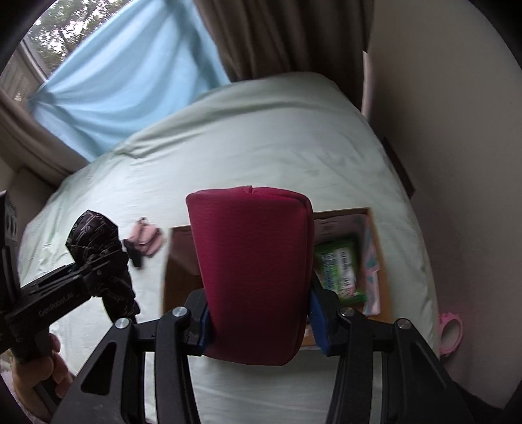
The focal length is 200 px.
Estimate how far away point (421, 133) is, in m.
0.35
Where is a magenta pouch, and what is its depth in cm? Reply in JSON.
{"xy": [252, 267], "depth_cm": 8.3}
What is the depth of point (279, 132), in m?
0.42
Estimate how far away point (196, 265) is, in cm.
31.5
